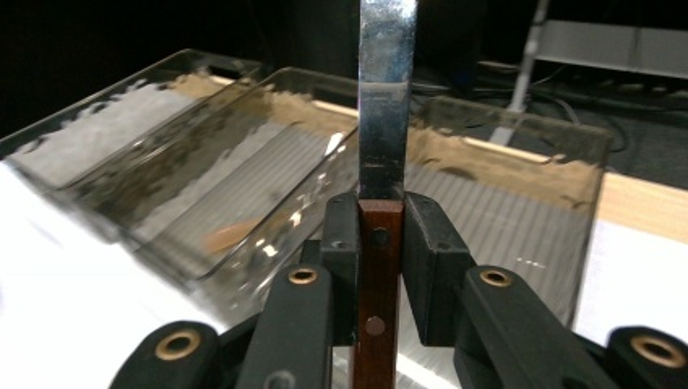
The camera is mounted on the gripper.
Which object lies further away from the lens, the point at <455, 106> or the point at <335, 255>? The point at <455, 106>
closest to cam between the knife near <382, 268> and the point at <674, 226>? The knife near <382, 268>
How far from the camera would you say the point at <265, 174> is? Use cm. 40.2 centimetres
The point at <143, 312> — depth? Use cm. 29.2 centimetres
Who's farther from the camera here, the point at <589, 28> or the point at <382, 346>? The point at <589, 28>
